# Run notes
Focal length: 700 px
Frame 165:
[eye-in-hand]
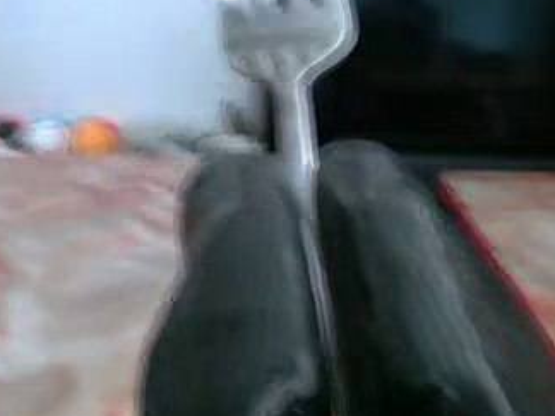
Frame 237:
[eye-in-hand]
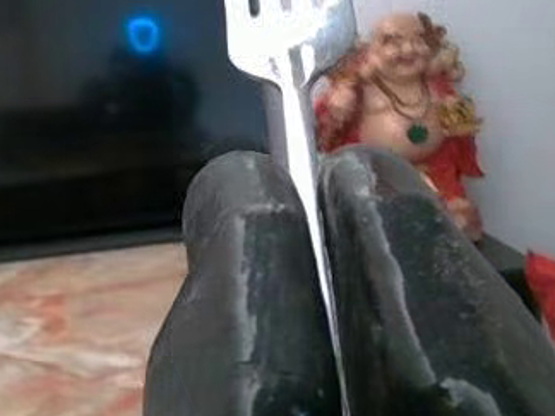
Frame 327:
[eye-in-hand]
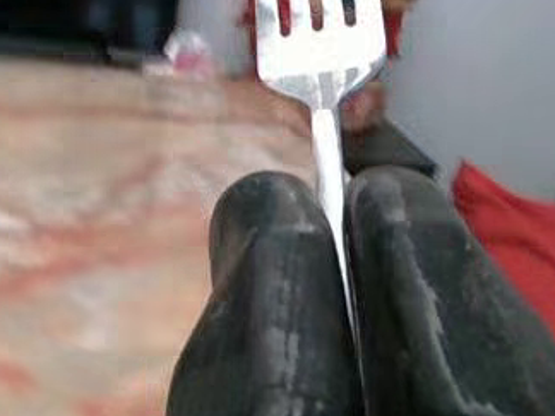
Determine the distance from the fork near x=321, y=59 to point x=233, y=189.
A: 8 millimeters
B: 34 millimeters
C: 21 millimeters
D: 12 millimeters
B
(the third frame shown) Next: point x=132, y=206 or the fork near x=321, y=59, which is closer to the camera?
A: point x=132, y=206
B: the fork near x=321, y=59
B
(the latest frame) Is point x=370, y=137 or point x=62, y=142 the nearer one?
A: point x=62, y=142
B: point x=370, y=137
A
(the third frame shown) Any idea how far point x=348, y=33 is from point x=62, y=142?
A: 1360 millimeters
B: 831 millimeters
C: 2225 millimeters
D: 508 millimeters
D
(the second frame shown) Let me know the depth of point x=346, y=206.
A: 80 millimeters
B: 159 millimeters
A
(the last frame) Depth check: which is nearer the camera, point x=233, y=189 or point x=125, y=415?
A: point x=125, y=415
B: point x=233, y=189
B
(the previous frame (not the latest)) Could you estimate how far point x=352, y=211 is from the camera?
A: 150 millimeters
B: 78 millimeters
B
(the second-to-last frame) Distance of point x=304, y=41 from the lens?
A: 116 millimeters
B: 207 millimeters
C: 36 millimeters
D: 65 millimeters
A
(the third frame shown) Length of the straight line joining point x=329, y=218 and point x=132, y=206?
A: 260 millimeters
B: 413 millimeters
B
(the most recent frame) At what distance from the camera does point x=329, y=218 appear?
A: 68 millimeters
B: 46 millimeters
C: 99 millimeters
C
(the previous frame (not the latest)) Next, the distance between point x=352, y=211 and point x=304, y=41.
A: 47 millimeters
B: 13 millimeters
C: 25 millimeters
A
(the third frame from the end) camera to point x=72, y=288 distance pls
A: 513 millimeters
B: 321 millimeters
A
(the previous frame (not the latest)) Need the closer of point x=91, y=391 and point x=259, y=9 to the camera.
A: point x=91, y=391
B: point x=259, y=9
B
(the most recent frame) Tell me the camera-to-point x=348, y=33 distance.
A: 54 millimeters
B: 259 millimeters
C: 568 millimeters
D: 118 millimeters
D
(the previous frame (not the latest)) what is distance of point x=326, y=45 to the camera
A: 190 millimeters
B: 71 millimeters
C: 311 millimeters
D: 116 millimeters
D
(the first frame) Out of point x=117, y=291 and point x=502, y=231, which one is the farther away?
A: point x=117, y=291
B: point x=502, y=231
B
